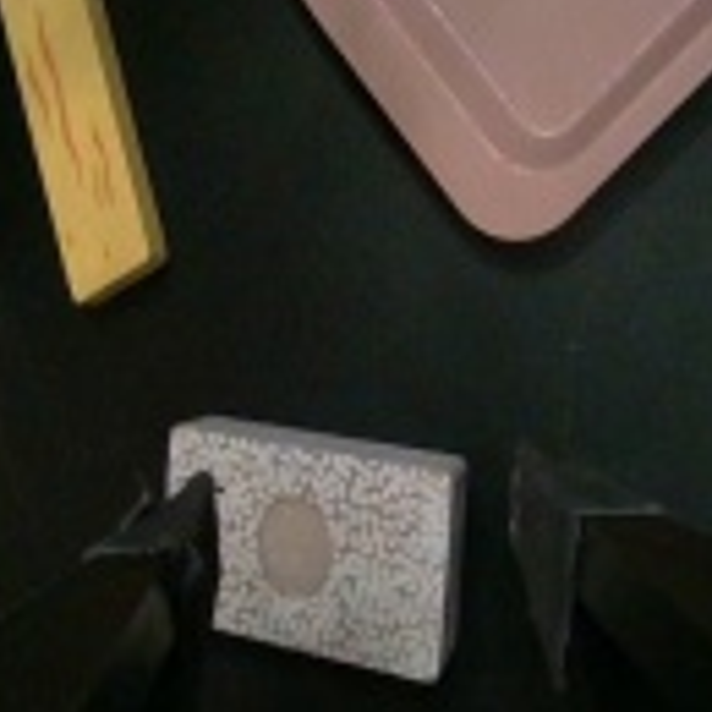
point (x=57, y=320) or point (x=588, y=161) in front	Point (x=588, y=161)
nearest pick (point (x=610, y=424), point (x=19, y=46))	Point (x=610, y=424)
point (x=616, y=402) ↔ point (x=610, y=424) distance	0.4 cm
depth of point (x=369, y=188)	20.9 cm
